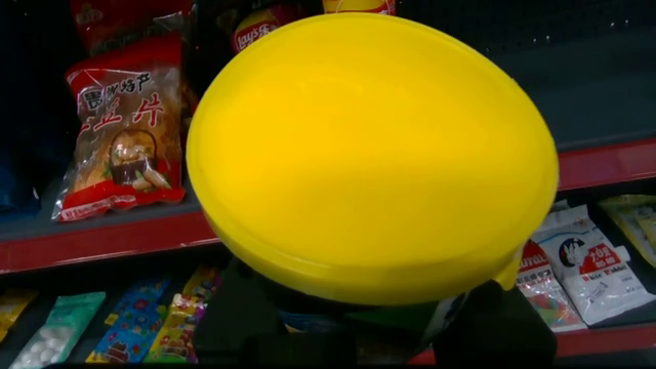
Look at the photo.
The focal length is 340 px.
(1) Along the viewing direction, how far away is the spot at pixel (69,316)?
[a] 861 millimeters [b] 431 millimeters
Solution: a
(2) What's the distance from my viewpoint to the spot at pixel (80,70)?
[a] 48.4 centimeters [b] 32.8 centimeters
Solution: a
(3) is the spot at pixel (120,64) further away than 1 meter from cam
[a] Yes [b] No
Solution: b
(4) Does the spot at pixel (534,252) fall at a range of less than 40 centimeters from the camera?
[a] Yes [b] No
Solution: b
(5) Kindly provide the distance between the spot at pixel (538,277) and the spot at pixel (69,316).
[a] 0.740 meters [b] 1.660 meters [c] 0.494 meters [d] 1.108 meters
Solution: d
